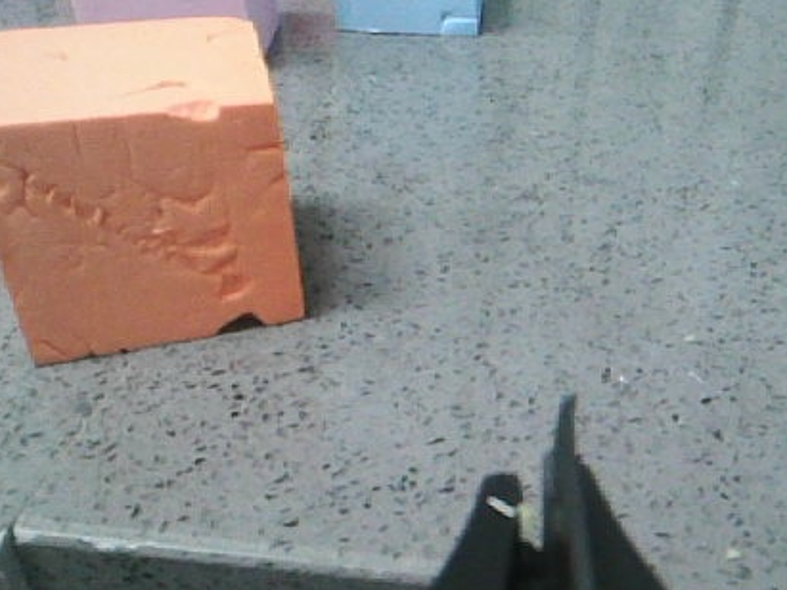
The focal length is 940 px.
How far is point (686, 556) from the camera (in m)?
0.18
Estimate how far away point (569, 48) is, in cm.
40.5
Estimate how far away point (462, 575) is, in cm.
8.8
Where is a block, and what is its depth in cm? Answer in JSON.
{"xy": [117, 142], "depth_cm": 19.9}
